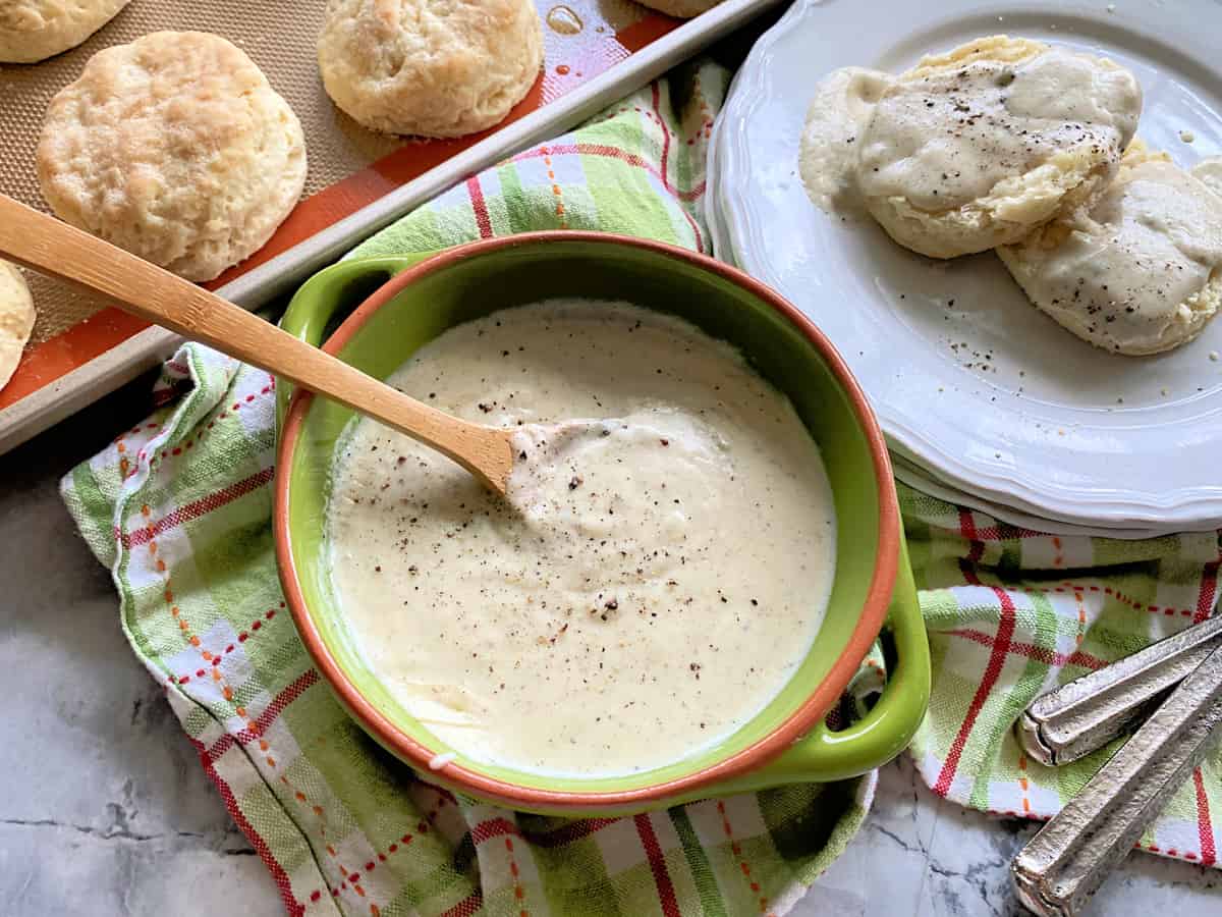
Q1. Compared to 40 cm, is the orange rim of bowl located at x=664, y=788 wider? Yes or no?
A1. No.

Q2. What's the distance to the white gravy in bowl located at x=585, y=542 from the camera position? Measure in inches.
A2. About 18 in.

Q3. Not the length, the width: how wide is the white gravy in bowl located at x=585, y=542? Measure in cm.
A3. About 14 cm.

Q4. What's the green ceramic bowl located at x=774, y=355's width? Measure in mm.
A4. About 165 mm.

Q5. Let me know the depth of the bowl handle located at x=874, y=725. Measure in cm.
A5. About 42 cm.

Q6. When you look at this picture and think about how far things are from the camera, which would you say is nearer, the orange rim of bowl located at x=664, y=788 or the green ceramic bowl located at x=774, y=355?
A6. The orange rim of bowl.

